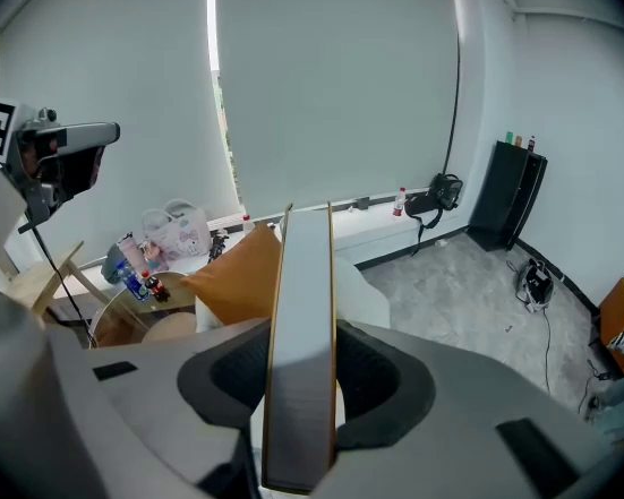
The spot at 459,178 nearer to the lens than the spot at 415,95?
No
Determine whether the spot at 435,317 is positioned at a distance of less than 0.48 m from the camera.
No
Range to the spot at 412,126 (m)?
0.937 m
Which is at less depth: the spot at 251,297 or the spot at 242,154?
The spot at 251,297
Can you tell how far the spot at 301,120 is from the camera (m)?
0.735 m
